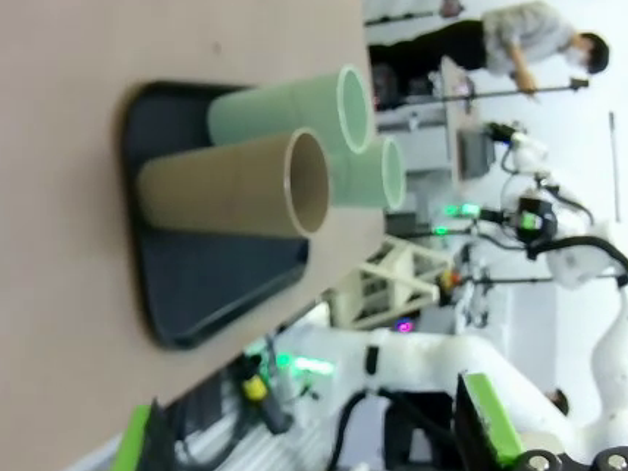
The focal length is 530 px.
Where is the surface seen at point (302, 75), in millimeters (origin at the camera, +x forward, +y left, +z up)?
(789, 15, 243)

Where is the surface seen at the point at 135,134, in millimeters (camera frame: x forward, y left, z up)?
(456, 160, 91)

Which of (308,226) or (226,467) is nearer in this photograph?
(308,226)

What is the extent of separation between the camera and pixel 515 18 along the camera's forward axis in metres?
2.336

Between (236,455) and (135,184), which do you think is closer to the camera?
(135,184)

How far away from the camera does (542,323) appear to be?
2566 mm

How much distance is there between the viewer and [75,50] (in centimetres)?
39.0

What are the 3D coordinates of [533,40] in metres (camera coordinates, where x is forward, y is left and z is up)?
(2.331, -1.083, 0.925)

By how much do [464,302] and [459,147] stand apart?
0.859 meters

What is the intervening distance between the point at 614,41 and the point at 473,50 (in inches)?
52.22

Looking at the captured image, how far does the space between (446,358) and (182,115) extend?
65.4cm

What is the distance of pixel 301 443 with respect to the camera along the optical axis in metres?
1.089

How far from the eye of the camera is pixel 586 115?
316.5 cm

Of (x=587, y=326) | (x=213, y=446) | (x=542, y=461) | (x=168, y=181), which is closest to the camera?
(x=542, y=461)

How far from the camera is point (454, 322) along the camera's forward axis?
2.580 meters

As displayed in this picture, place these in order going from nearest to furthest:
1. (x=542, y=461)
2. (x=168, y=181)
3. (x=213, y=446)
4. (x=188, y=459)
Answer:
(x=542, y=461)
(x=168, y=181)
(x=188, y=459)
(x=213, y=446)

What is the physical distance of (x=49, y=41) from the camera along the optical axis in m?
0.363

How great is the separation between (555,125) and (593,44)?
0.998 metres

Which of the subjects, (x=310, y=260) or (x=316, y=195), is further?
(x=310, y=260)

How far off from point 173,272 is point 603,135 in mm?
3442

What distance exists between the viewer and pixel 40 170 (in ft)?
1.193

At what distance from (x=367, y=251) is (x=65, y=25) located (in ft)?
2.439

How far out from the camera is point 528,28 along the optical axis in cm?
231.4
